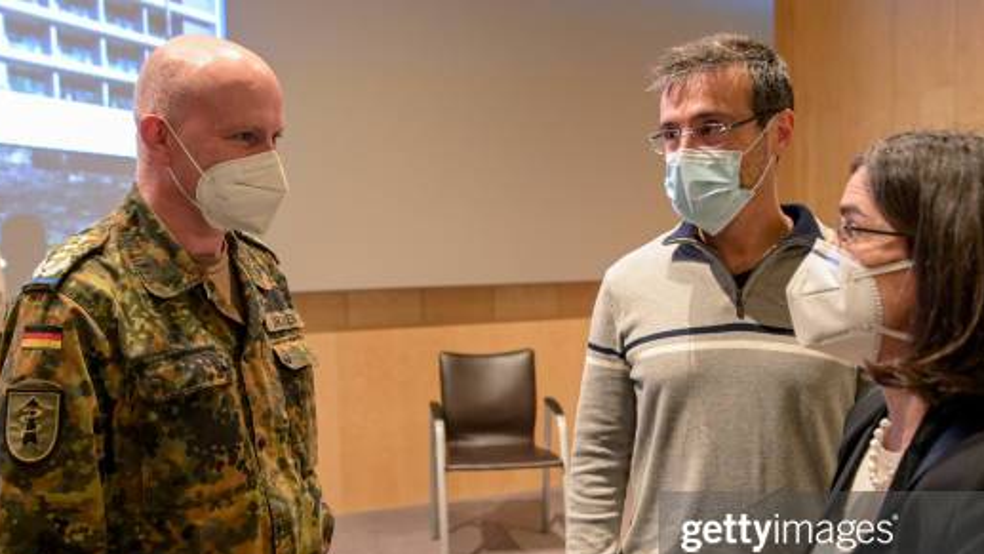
<question>Work out how far the necklace at pixel <880, 457> is from the camera's viewpoint. No need to be exact.</question>
<answer>Depth: 1.3 m.</answer>
<question>The camouflage jacket at pixel <153, 494> — depth? No need to be exact.</question>
<answer>It's 1.4 m away.</answer>
<question>How far is the white face mask at pixel <840, 305> from where the picture was taken? No need to be exact.</question>
<answer>About 1.4 m.</answer>
